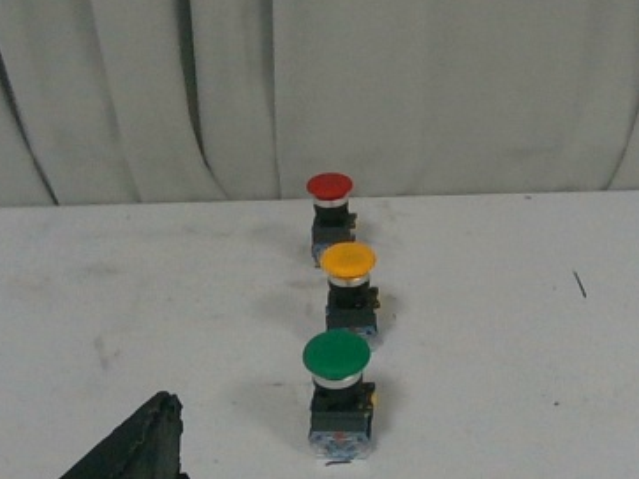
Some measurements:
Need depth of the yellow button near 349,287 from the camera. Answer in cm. 48.9 cm
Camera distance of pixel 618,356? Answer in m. 0.488 m
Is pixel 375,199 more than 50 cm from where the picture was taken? Yep
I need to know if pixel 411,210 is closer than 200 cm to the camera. Yep
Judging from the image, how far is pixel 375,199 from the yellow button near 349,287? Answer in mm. 235 mm
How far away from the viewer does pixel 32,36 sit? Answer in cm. 62.3 cm
